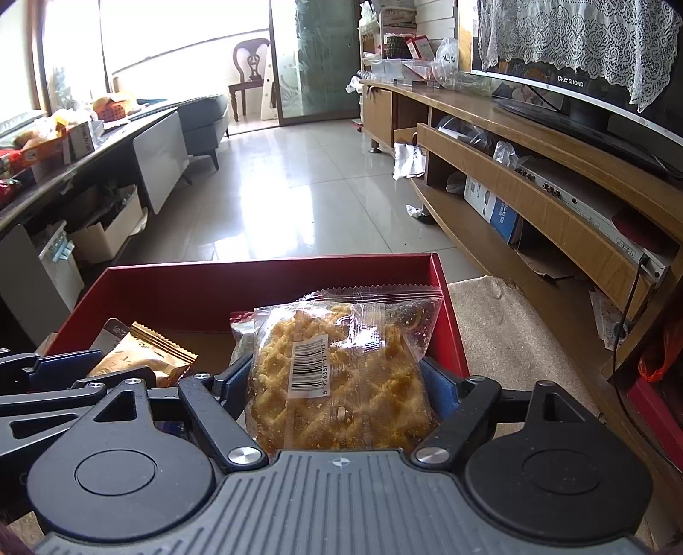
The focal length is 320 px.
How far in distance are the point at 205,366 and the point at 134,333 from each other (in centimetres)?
7.2

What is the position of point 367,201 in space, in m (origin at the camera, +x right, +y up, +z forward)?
(0.088, 0.301, 1.078)

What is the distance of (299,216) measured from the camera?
101.4 centimetres

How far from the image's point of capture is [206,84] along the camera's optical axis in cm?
268.3

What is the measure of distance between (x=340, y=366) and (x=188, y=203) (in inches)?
51.22

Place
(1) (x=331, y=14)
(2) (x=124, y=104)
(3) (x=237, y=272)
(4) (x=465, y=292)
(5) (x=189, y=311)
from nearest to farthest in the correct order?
1. (3) (x=237, y=272)
2. (5) (x=189, y=311)
3. (4) (x=465, y=292)
4. (2) (x=124, y=104)
5. (1) (x=331, y=14)

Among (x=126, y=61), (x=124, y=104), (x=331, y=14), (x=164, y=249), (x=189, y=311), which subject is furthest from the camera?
(x=126, y=61)

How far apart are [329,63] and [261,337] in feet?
8.847

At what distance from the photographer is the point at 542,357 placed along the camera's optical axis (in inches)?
8.25

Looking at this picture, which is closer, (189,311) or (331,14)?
(189,311)

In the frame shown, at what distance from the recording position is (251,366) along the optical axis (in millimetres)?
120

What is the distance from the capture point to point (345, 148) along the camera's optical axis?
161.3 centimetres

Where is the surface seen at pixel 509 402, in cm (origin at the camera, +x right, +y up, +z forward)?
(5.0, -3.4, 8.0)

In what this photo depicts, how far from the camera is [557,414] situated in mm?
71

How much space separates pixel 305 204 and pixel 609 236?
952 millimetres

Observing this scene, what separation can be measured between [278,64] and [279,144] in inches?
35.81

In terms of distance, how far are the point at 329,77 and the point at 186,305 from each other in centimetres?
261.0

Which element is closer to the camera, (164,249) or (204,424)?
(204,424)

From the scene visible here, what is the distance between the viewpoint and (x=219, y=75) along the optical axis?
105.06 inches

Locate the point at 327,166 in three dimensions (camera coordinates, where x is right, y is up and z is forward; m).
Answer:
(-0.067, 0.560, 1.399)

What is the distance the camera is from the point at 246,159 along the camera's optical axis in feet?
5.263

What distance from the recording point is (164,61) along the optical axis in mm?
2341

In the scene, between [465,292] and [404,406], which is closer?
[404,406]
